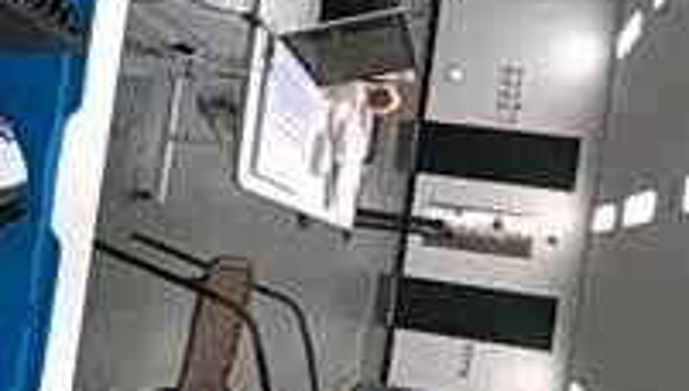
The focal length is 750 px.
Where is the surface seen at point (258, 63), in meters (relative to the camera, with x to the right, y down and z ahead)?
(-0.143, -0.219, 1.265)

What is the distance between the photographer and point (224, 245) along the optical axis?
3.443 meters

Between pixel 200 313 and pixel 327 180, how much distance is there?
48.0cm

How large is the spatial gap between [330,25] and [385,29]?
108mm

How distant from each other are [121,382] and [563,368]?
26.398 ft

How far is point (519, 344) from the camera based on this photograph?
956.4cm

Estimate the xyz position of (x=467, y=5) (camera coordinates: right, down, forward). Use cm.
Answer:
(151.6, -232.6, 929.8)

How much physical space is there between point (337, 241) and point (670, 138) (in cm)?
314.7

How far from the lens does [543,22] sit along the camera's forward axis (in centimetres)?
916.7

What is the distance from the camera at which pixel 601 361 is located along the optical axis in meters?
8.220

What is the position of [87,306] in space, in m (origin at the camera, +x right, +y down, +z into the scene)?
(-0.770, 0.336, 2.218)

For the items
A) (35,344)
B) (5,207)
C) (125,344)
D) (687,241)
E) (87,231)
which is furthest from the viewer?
(687,241)

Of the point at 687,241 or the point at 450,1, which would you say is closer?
the point at 687,241

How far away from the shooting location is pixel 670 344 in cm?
575.2

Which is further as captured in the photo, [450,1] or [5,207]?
[450,1]

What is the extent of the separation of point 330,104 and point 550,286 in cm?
819.4

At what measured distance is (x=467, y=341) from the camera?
31.692ft

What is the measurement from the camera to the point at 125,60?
139.1 centimetres

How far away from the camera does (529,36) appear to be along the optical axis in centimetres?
919.8

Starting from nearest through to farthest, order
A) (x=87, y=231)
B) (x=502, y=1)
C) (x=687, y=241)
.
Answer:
1. (x=87, y=231)
2. (x=687, y=241)
3. (x=502, y=1)

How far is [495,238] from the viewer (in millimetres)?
9484

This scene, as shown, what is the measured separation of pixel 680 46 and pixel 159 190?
5.947 metres

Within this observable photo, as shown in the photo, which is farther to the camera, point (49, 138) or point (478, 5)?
point (478, 5)
